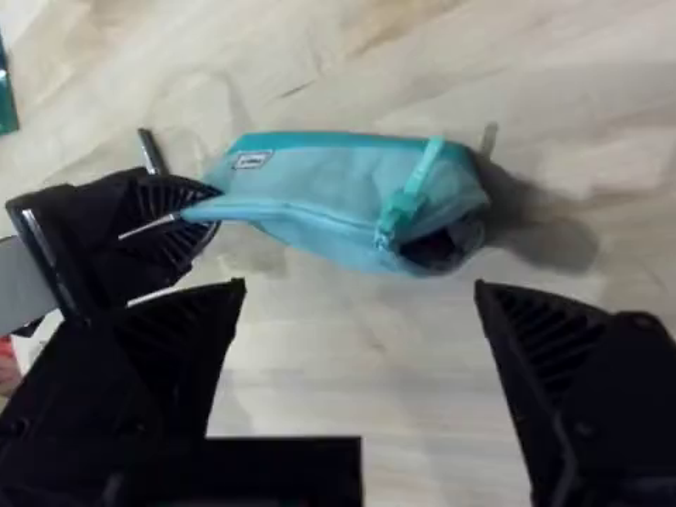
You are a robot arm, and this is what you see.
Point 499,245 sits 0.33 m from the camera.
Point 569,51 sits 0.28 m from the camera.
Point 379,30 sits 0.35 m from the camera.
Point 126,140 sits 0.58 m from the camera.
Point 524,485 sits 0.35 m from the camera.
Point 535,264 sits 0.31 m from the camera.
